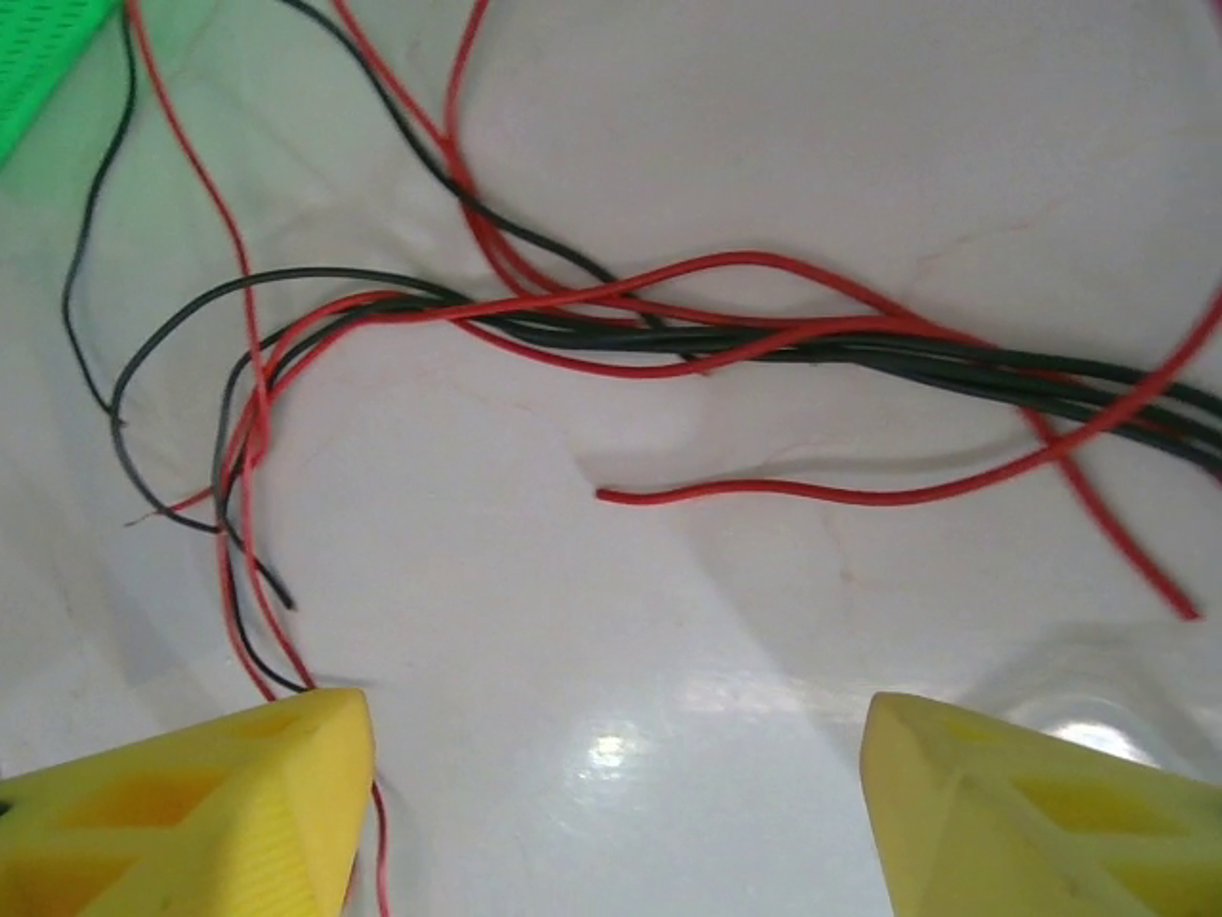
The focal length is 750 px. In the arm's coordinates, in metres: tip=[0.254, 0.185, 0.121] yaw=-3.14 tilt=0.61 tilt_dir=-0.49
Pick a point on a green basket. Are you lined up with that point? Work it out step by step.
Green basket: pixel (44, 33)
Where the gripper would land if it went straight down: (849, 526)
Offset right in the picture ~ -0.312 m
Offset up in the picture ~ 0.156 m
Picture right, in the arm's axes = (cos(yaw), sin(yaw)) = (cos(-3.14), sin(-3.14)) = (-1.000, -0.002)
Picture up, in the arm's axes = (-sin(yaw), cos(yaw)) = (0.002, -1.000)
Move = offset right * picture right + offset up * picture up = -0.312 * (-1.000, -0.002) + 0.156 * (0.002, -1.000) = (0.312, -0.155) m
Target = tip + move = (0.254, 0.185) + (0.312, -0.155) = (0.566, 0.030) m
Length of the move = sqrt(0.312**2 + (-0.155)**2) = 0.348 m
Lined up (within 0.02 m)? 0.348 >= 0.02, so no
